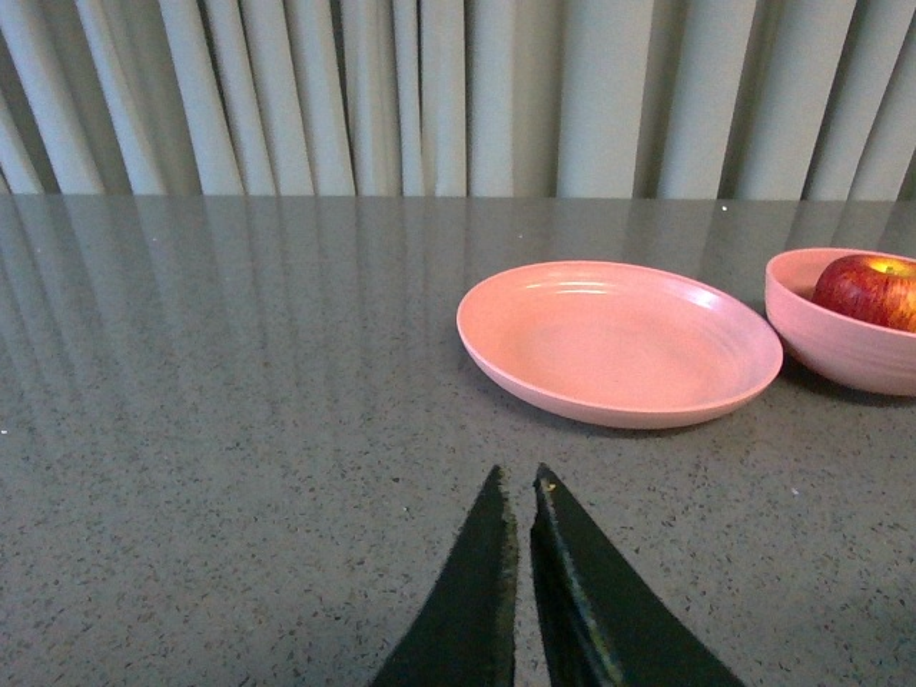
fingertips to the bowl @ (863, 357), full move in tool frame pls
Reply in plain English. The fingertips will meet the bowl @ (863, 357) after a gripper-frame move of 205 mm to the right, 82 mm down and 179 mm forward.
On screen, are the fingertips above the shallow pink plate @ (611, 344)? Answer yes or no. No.
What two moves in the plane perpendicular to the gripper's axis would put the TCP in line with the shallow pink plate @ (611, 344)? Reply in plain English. To line the gripper up with the shallow pink plate @ (611, 344) in its own frame, it should move 93 mm to the right and 115 mm down.
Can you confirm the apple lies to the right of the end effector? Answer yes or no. Yes.
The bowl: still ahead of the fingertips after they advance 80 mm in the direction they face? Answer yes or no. Yes.
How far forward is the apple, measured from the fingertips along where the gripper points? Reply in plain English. The approach depth from the fingertips to the apple is about 225 mm.
